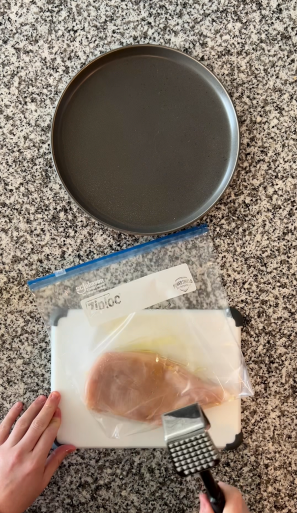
(1) What's the biggest dimension of the raw chicken breast at (145, 386)? (in m) No need to be exact.
Solution: 0.19 metres
(2) What's the biggest dimension of the blue zipper seal on bag at (116, 257)? (in m) No need to be exact.
Solution: 0.27 metres
(3) What's the biggest dimension of the white plastic cutting board at (154, 326)? (in m) No need to be exact.
Solution: 0.26 metres
(4) The round metal pan at (145, 140) — how wide is it in reality? (in m) No need to be exact.
Solution: 0.27 metres
(5) The raw chicken breast at (145, 386) — how wide is it in reality? (in m) No need to be exact.
Solution: 0.09 metres
(6) Any idea how wide the plastic zip-top bag at (145, 330) is? (in m) No need to be exact.
Solution: 0.32 metres
